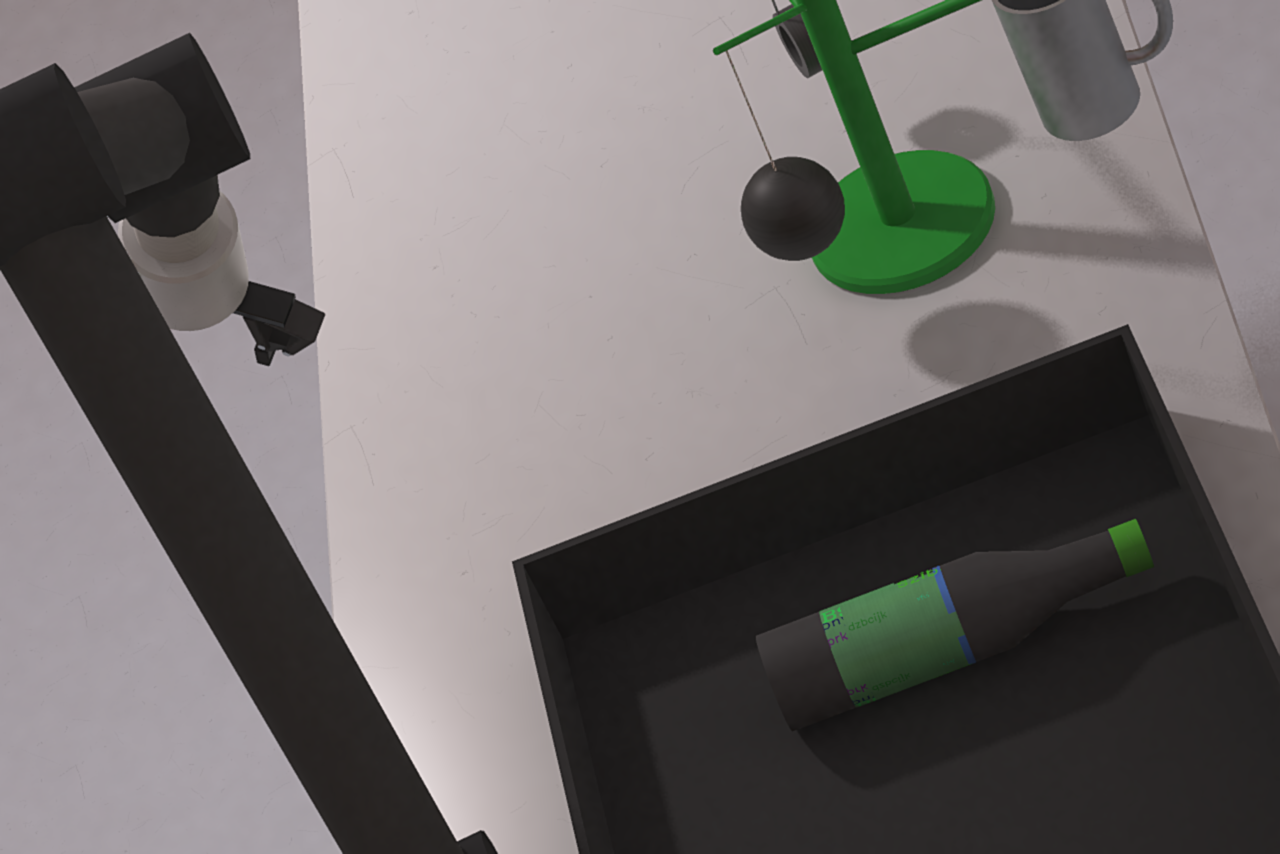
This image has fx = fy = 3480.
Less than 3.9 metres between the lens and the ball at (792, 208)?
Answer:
yes
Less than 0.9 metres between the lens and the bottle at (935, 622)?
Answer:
no
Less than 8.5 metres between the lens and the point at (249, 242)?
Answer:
yes
